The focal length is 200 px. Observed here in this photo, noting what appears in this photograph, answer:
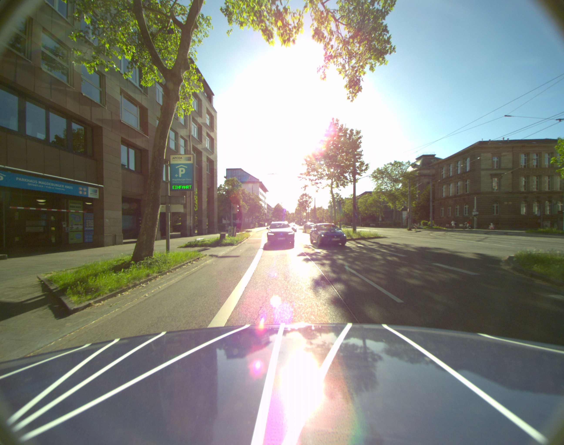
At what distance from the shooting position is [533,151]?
39148 mm

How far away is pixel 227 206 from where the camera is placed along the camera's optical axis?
36.7m

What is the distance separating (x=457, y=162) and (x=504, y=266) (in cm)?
5157

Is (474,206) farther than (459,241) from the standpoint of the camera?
Yes

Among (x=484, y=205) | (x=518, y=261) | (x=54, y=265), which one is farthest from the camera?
(x=484, y=205)

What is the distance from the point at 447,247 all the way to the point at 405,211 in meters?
39.8

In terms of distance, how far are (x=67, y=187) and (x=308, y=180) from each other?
2141 centimetres

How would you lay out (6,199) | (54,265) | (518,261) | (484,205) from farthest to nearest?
(484,205)
(6,199)
(54,265)
(518,261)

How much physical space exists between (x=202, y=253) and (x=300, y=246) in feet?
20.4

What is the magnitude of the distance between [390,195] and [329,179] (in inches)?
1177

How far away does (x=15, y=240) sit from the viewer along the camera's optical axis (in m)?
11.2

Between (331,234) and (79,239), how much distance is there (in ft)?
55.8

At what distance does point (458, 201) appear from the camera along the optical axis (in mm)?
43695

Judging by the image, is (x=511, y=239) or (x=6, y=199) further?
(x=511, y=239)

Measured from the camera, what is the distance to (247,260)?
9140 millimetres

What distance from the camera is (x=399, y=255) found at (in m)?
9.20

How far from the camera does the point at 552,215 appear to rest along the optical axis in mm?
39043

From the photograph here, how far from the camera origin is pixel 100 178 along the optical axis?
39.0 ft

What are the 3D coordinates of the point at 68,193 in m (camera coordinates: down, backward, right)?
(-1.62, -10.33, -11.21)

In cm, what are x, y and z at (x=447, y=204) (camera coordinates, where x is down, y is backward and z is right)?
(-476, -4669, 3883)

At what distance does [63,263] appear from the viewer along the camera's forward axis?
7.80 meters

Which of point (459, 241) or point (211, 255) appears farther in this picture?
point (459, 241)

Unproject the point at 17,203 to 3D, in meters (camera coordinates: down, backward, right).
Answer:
(-1.19, -11.32, -15.20)
